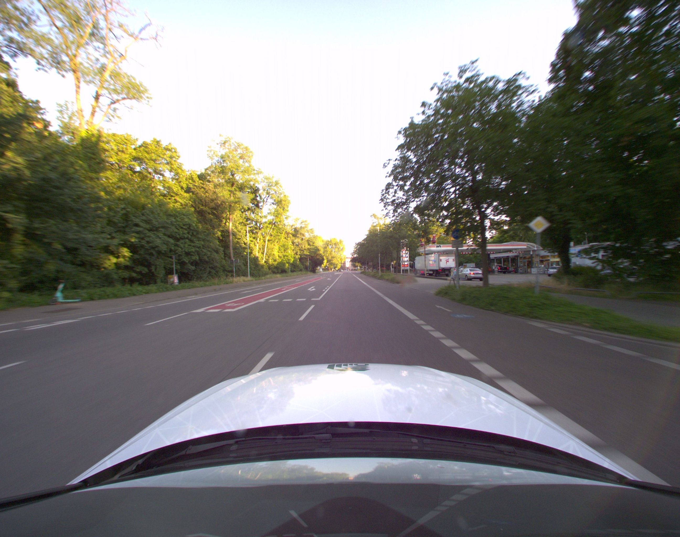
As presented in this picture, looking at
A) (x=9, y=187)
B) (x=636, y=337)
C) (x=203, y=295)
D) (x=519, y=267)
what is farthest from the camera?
(x=519, y=267)

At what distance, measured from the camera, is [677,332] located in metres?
5.19

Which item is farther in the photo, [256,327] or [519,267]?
[519,267]

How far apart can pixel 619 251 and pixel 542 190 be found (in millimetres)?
9410

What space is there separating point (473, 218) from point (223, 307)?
11745 millimetres

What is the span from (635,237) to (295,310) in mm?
17394

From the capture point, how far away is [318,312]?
8.98m

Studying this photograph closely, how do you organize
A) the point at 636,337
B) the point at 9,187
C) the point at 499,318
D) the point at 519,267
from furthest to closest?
the point at 519,267, the point at 9,187, the point at 499,318, the point at 636,337

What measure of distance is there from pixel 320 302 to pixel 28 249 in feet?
47.2

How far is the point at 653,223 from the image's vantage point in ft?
41.5

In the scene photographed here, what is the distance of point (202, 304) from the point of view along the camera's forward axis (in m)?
12.4

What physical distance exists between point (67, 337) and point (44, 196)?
9538 millimetres

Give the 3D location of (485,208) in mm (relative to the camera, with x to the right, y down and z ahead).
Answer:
(6089, -2483, 11012)

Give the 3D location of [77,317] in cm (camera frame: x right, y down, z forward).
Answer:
(-1057, 196, 1006)

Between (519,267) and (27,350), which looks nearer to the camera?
(27,350)

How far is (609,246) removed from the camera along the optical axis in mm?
14101

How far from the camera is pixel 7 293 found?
11.2 meters

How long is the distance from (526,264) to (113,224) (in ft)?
191

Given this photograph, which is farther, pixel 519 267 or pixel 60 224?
pixel 519 267

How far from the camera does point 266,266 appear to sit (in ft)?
165

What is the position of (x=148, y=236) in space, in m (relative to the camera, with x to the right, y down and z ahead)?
(-15.22, -2.31, 19.74)

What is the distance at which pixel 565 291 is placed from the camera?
13.3 meters

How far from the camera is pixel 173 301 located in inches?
587
